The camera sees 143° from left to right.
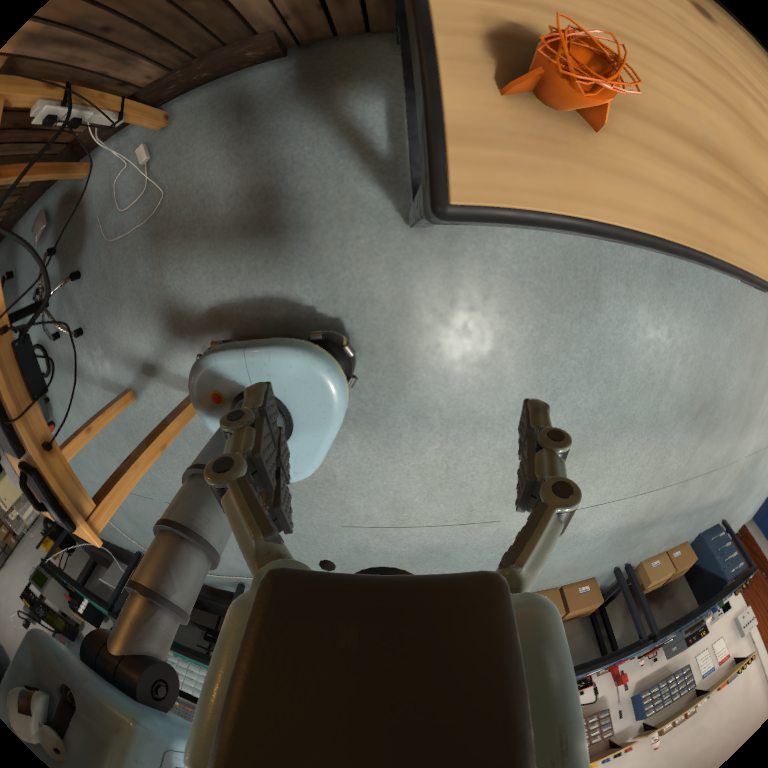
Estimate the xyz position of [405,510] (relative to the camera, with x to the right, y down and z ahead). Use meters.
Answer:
(0.100, 0.590, 1.348)

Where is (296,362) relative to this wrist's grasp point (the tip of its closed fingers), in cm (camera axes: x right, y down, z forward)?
(-22.4, -7.0, 59.4)

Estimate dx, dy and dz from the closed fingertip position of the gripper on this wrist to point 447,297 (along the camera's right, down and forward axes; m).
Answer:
(0.187, -0.281, 0.755)

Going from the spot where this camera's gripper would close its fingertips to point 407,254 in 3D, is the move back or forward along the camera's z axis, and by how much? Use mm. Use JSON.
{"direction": "forward", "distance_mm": 702}

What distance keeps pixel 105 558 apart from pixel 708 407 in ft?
17.680

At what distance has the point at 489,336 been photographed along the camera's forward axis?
3.115 ft

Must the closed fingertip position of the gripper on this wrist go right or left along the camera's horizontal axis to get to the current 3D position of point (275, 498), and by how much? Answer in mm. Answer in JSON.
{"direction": "left", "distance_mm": 49}

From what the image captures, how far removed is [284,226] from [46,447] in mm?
875

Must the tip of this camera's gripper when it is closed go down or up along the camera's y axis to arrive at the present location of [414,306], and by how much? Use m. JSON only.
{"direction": "up", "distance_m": 0.254}

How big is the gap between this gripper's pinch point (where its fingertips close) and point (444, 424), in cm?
100.1

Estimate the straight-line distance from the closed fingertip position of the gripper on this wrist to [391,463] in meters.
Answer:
1.110

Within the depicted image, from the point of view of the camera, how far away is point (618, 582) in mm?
1634

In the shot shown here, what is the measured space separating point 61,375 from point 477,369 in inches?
89.77

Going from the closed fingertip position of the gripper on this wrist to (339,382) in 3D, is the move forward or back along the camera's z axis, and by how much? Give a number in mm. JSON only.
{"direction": "forward", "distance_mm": 632}

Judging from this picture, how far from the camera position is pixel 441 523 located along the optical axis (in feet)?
4.555

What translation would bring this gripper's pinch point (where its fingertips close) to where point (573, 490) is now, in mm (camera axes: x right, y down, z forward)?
(54, 18, -63)

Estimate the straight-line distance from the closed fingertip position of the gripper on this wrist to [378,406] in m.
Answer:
0.948

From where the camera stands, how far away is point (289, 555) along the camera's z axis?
65 millimetres

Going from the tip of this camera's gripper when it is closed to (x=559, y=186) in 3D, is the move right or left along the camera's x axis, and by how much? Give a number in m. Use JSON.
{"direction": "right", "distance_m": 0.056}

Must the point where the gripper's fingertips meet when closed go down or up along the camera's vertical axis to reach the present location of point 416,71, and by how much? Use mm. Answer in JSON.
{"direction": "up", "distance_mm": 146}
